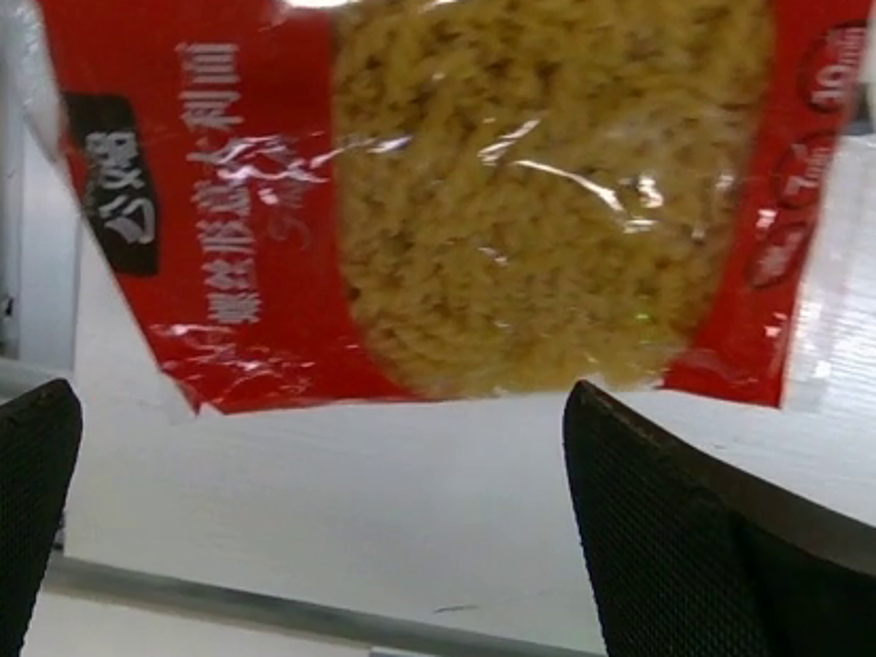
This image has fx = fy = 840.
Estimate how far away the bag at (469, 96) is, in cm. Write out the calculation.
Actual span ≈ 18.9 cm
Edges: (61, 100), (854, 94)
Span in the image = √((854 - 61)² + (100 - 94)²) = 793 px
Distance = focal length × actual span / span in the image = 840 × 18.9 / 793 = 20.0 cm
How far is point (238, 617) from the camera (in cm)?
33.2
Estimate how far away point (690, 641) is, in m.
0.090
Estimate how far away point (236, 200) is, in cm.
20.2
